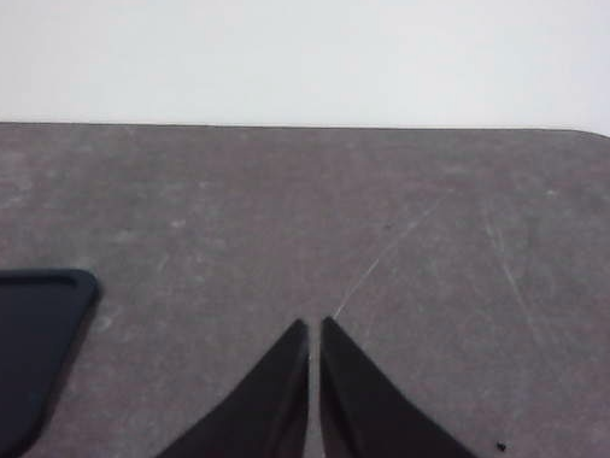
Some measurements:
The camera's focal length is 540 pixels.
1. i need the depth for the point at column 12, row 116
67.7 cm
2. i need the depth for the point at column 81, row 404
29.4 cm
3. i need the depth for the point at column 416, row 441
7.6 cm
